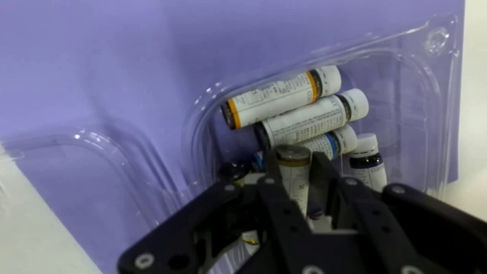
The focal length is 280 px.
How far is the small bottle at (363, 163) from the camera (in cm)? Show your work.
Real size ≈ 2.4 cm
Edge pixels: (350, 166), (382, 160)
Apparent size = sqrt((382 - 350)^2 + (166 - 160)^2) = 33 px
Distance from the camera = focal length * real size / apparent size = 280 * 2.4 / 33 = 20.4 cm
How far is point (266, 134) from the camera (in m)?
0.183
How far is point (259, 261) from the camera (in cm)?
8.4
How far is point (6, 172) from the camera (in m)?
0.170
